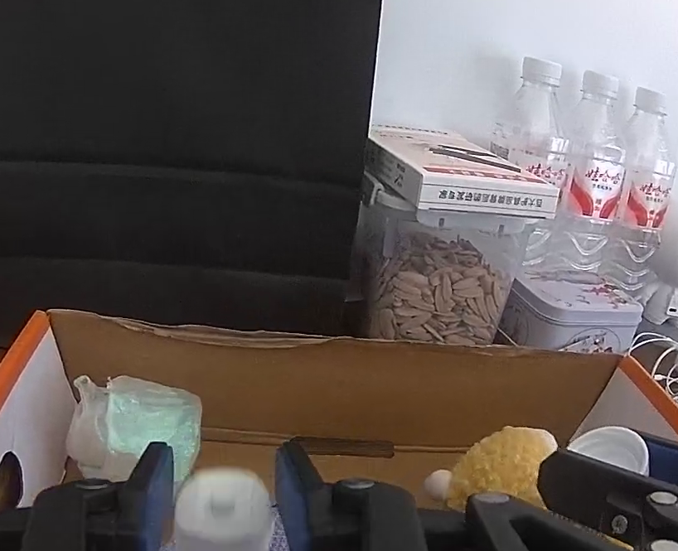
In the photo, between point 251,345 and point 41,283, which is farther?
point 41,283

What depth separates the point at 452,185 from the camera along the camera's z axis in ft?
1.137

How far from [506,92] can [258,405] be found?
342mm

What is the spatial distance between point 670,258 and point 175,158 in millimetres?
457

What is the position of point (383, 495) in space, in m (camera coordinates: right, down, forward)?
(0.008, 0.036, 0.098)

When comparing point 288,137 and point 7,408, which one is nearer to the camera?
point 7,408

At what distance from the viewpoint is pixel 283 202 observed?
0.382 metres

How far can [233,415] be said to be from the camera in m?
0.319

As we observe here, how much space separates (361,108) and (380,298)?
5.07 inches

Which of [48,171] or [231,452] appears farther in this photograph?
[48,171]

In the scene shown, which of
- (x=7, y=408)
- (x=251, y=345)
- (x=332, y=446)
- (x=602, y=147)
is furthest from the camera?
(x=602, y=147)

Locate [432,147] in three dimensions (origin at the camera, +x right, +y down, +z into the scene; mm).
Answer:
(65, -86, 411)

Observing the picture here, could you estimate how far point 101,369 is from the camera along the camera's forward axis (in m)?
0.298

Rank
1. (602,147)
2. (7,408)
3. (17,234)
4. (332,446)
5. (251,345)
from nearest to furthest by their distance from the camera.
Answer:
(7,408) < (251,345) < (332,446) < (17,234) < (602,147)

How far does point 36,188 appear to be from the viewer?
1.147 ft

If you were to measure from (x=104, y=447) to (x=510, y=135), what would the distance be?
390 millimetres

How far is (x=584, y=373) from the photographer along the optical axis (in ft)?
1.116

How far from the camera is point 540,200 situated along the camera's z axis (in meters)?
0.367

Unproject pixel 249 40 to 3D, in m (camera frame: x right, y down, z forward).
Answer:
(-0.048, -0.139, 0.344)

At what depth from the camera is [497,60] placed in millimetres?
486

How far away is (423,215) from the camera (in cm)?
37.7

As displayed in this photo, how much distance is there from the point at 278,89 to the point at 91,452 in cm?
23.1

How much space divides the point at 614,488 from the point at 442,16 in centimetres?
41.4
